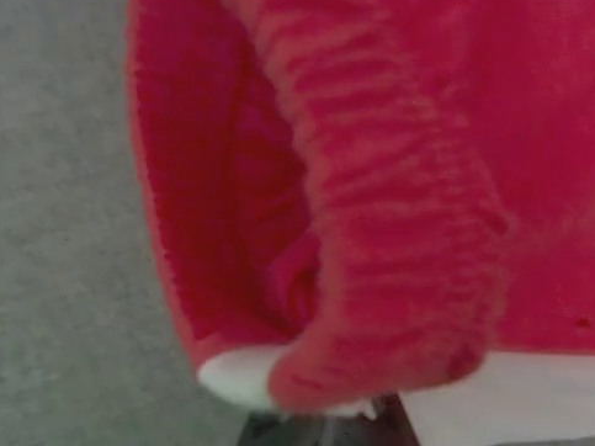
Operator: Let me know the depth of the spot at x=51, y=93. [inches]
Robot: Approximately 5.0 inches.
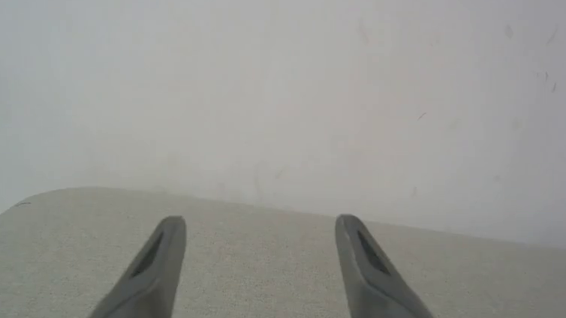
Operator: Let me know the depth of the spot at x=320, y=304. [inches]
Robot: Approximately 11.9 inches.
